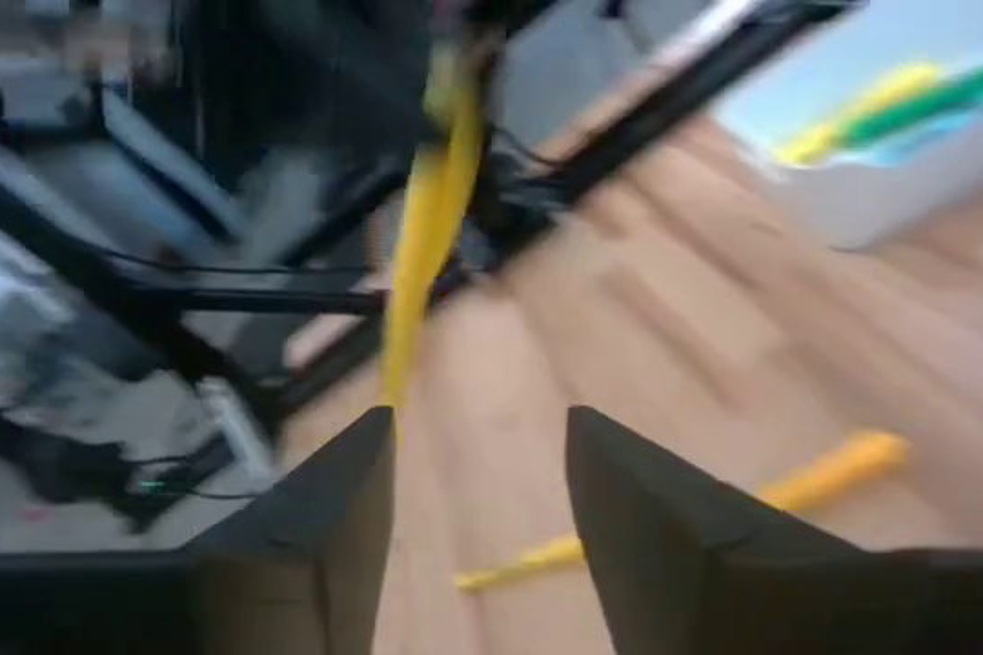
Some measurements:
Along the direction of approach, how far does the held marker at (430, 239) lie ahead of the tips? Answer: 6.4 centimetres
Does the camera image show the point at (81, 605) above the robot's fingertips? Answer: No
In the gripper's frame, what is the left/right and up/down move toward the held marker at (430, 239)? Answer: Left: 1.0 centimetres; up: 2.2 centimetres
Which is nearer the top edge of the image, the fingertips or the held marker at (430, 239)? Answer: The held marker at (430, 239)
